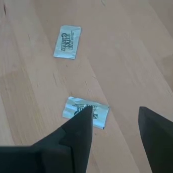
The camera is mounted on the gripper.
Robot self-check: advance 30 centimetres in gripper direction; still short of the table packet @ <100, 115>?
nope
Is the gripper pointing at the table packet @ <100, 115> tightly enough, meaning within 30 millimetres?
nope
